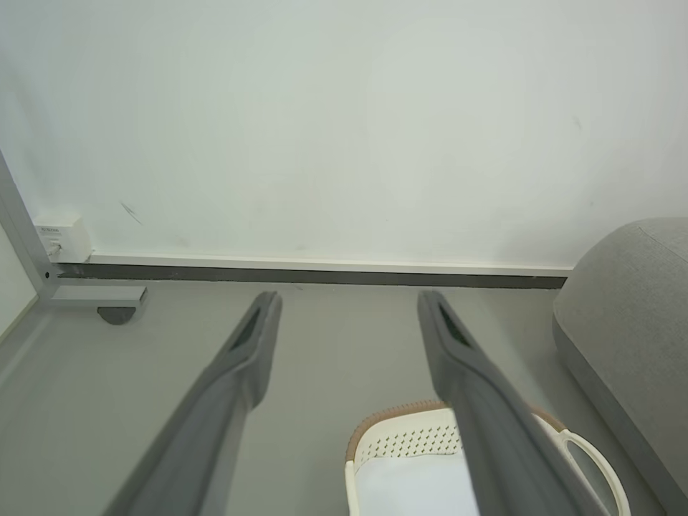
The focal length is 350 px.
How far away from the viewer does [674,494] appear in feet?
1.44

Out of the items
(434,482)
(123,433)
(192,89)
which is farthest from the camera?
(192,89)

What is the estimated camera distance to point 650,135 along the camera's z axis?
0.73 meters

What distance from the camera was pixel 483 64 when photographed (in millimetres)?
635

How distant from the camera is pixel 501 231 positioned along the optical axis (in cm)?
84.1

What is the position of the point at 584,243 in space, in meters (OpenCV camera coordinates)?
(0.609, -0.037, 0.876)

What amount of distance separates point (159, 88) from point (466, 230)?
0.69 meters

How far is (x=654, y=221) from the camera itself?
56.6cm

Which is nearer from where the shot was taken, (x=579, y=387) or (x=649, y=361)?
(x=649, y=361)

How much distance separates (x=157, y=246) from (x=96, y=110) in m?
0.29

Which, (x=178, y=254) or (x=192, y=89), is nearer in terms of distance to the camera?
(x=192, y=89)

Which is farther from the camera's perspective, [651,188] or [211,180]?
[651,188]

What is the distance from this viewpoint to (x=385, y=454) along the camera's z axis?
47.0cm

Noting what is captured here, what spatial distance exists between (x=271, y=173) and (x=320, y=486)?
56.6 centimetres

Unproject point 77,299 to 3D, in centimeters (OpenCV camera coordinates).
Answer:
(-51.4, 8.1, 65.5)

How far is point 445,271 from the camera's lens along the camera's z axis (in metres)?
0.88

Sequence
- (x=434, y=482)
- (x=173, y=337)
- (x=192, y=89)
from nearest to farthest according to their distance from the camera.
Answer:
1. (x=434, y=482)
2. (x=192, y=89)
3. (x=173, y=337)

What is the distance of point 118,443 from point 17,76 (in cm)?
64.0

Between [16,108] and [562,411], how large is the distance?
114.3 centimetres

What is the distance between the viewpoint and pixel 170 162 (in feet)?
2.25

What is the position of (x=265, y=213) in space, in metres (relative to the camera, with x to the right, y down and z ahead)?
(-0.170, -0.098, 0.764)

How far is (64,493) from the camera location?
44.3cm

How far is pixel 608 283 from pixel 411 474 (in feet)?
1.45
